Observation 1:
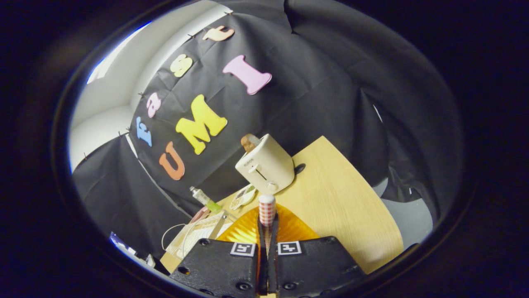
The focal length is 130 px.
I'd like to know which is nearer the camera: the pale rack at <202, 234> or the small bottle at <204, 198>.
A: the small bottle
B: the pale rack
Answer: B: the pale rack
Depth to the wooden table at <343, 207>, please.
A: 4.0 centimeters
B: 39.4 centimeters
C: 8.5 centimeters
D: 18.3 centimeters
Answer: D: 18.3 centimeters
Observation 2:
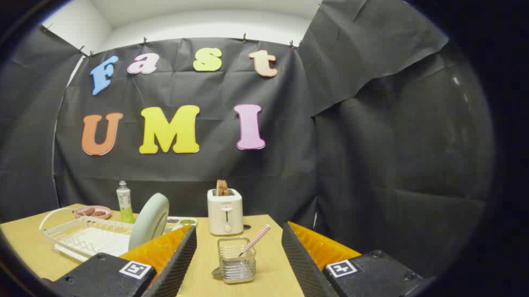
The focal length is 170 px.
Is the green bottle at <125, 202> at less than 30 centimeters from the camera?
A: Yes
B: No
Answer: B: No
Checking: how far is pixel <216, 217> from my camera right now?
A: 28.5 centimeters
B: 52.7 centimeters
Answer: B: 52.7 centimeters
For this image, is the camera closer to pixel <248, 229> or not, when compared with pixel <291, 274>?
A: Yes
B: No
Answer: B: No
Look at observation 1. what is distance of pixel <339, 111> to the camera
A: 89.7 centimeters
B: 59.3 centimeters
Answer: B: 59.3 centimeters
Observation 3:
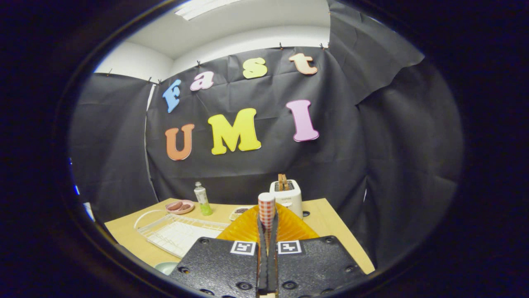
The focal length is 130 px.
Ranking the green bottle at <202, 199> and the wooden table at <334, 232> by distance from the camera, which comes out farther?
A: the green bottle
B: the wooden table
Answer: A: the green bottle
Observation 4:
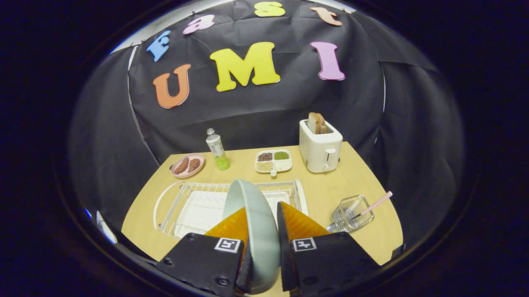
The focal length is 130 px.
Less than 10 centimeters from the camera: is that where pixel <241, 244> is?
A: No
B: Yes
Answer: B: Yes
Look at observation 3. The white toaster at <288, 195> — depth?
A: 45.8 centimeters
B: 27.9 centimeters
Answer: A: 45.8 centimeters
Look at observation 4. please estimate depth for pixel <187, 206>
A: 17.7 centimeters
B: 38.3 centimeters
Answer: B: 38.3 centimeters
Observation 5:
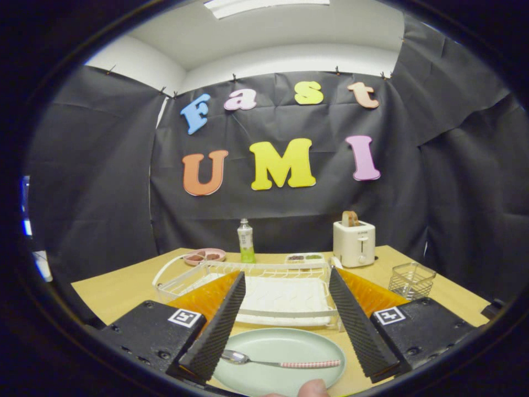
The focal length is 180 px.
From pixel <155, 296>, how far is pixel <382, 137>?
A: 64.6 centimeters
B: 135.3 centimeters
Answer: B: 135.3 centimeters
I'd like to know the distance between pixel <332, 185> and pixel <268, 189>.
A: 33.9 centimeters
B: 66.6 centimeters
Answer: A: 33.9 centimeters
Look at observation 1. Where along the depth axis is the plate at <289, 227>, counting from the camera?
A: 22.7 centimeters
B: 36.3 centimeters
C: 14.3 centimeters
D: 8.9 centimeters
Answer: D: 8.9 centimeters
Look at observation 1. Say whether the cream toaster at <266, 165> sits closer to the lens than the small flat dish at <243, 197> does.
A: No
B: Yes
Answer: B: Yes
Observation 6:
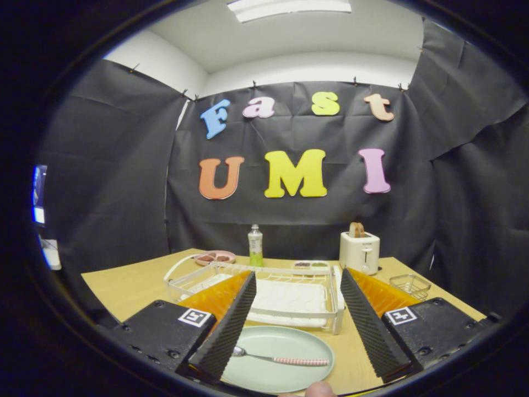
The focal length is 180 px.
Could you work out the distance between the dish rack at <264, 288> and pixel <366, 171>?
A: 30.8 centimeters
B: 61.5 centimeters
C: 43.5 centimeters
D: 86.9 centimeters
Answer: D: 86.9 centimeters
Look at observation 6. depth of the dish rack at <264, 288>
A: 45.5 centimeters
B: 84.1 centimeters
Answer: A: 45.5 centimeters
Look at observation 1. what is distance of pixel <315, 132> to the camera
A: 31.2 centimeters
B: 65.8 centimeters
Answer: B: 65.8 centimeters
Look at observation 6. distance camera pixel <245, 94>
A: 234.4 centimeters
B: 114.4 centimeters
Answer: B: 114.4 centimeters
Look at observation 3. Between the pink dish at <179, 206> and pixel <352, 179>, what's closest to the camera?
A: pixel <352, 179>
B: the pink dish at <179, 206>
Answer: B: the pink dish at <179, 206>
